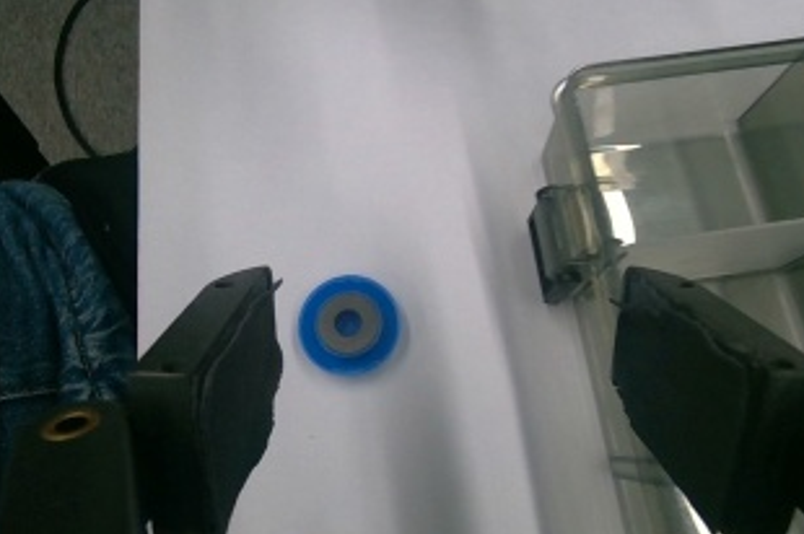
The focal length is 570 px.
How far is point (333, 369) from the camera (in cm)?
15.6
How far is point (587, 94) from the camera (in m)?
0.15
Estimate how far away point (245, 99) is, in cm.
19.2
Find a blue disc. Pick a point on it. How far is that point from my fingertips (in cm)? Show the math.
Where the fingertips would meet: at (440, 299), depth: about 11.2 cm
Blue disc: at (348, 322), depth: about 16.1 cm
Forward = object depth - fingertip depth = 16.1 - 11.2 = 4.9 cm
Right of the fingertips: about -2.2 cm
Down from the fingertips: about 0.9 cm
Distance = sqrt(forward^2 + right^2 + down^2) = sqrt(4.9^2 + (-2.2)^2 + 0.9^2) = 5.4 cm
